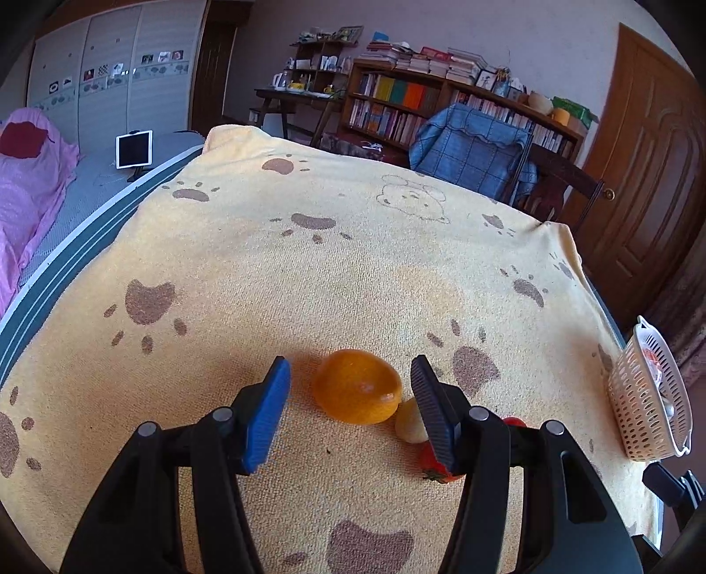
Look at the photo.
<question>Which is nearer to us in this shot, the blue cloth at (472, 149) or the yellow paw-print towel at (308, 264)?</question>
<answer>the yellow paw-print towel</answer>
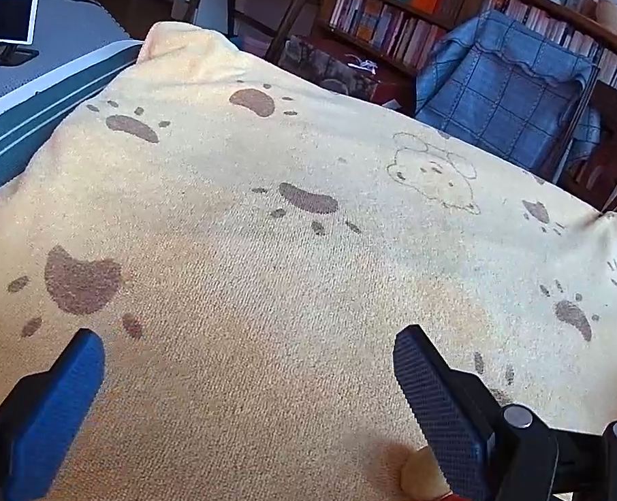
<question>Which is nearer to us in this shot, the blue-draped chair at (504, 95) or pixel (478, 373)?</question>
<answer>pixel (478, 373)</answer>
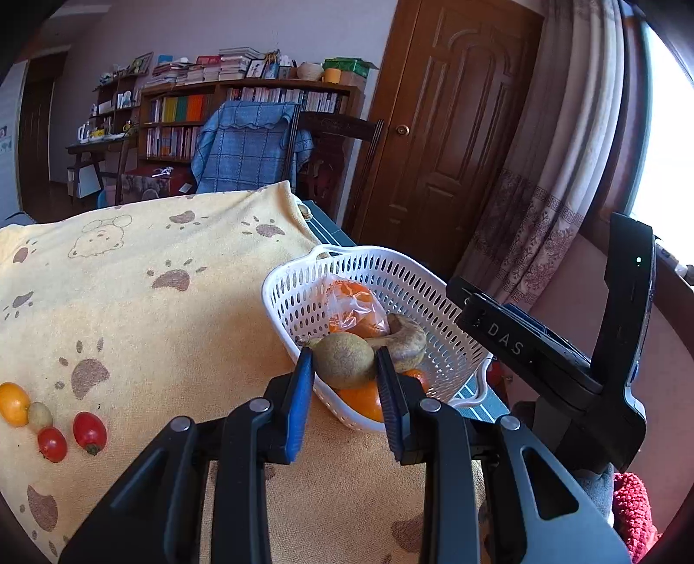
<question>Which is nearer to us in this shot, the bookshelf at (223, 91) or the yellow paw-print cloth at (129, 282)?</question>
<answer>the yellow paw-print cloth</answer>
